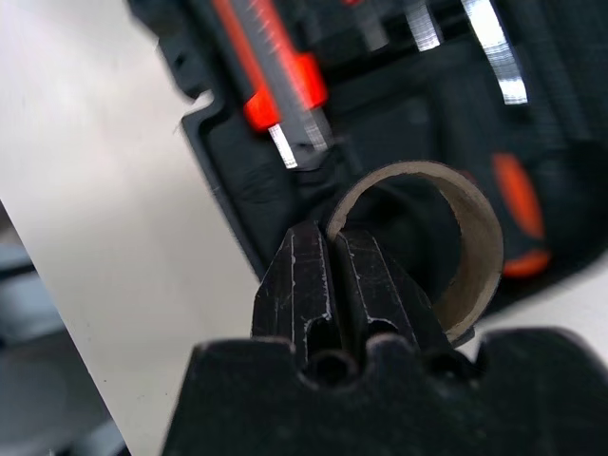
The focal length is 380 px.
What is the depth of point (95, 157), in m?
0.155
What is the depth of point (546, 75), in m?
0.137
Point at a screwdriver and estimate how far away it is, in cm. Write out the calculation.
Pixel: (277, 78)
Endpoints: (241, 92), (317, 64)
Size in pixels = √((317 - 241)² + (92 - 64)²) = 81 px
Actual size ≈ 3.0 cm
Depth = focal length × actual size / size in pixels = 380 × 3.0 / 81 = 14.1 cm
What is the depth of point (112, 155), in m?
0.155
